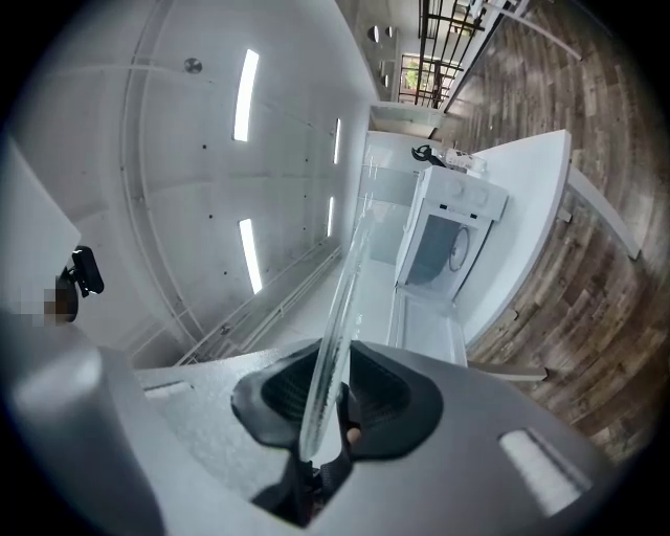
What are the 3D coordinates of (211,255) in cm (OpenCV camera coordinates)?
(-163.7, -12.1, 171.6)

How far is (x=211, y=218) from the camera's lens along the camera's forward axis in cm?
157.1

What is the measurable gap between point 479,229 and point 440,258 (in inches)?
9.46

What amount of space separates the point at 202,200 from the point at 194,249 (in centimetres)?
57.8

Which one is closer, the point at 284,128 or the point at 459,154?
the point at 459,154

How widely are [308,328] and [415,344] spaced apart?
2.556m

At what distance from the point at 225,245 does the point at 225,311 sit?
103.3cm

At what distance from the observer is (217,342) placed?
173.7cm

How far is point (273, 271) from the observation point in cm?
290.5

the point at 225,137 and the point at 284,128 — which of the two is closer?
the point at 225,137

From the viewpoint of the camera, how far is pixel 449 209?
31.0 centimetres

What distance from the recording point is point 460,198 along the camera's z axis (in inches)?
10.57

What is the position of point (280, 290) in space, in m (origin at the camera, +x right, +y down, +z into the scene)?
(-1.123, 0.481, 2.888)

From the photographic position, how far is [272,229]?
8.569 feet

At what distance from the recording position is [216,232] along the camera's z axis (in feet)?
5.541

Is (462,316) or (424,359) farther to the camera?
(462,316)

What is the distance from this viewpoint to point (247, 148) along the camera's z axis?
5.328ft

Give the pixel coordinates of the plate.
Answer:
[340,314]
